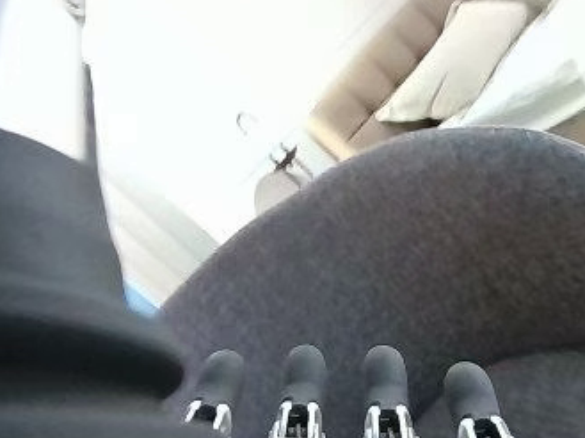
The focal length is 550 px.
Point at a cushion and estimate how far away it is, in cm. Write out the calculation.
Pixel: (441, 88)
Edge pixels: (415, 119), (505, 0)
Size in the image = √((505 - 415)² + (119 - 0)²) = 149 px
True size ≈ 65.2 cm
Distance from the camera = focal length · true size / size in the image = 550 · 65.2 / 149 = 240.7 cm
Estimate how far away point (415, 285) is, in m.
0.784
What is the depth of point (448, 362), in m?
0.817
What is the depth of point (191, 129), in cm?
204.6
